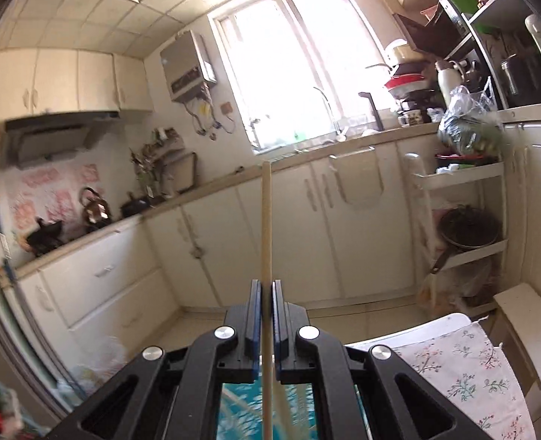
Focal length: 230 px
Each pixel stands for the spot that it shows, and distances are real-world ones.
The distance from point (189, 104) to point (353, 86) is 1.22 meters.
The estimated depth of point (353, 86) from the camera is 1.30 meters.
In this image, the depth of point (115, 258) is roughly 1.12 meters.
